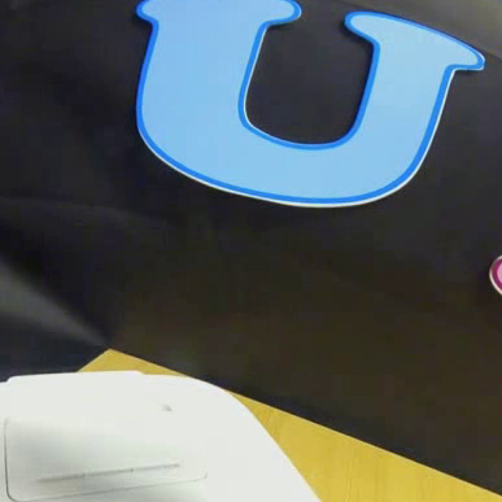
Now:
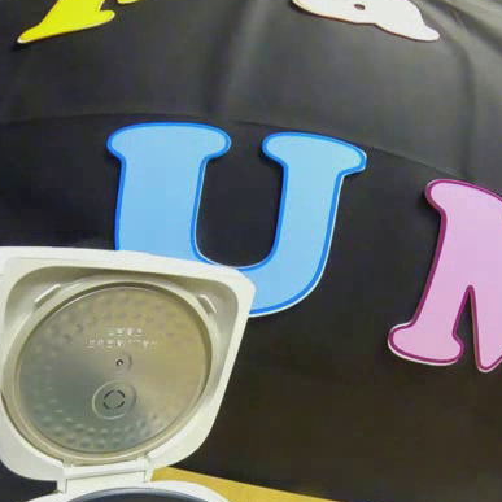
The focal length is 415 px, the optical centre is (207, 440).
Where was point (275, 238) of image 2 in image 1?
[357, 118]
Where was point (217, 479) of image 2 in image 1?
[241, 394]
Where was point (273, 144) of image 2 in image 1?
[359, 21]
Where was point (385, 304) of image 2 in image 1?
[495, 226]
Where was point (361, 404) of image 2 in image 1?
[438, 341]
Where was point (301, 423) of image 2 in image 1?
[359, 352]
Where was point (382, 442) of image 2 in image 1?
[451, 393]
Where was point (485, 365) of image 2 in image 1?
out of view
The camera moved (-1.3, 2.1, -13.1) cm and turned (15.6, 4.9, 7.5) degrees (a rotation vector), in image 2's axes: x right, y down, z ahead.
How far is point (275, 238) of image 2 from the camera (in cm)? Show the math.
Match in image 1: (357, 118)
Lens distortion: too large to triangulate
Depth ≈ 46.9 cm
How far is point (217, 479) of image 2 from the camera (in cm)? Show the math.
Match in image 1: (241, 394)
Lens distortion: too large to triangulate
Depth ≈ 73.7 cm
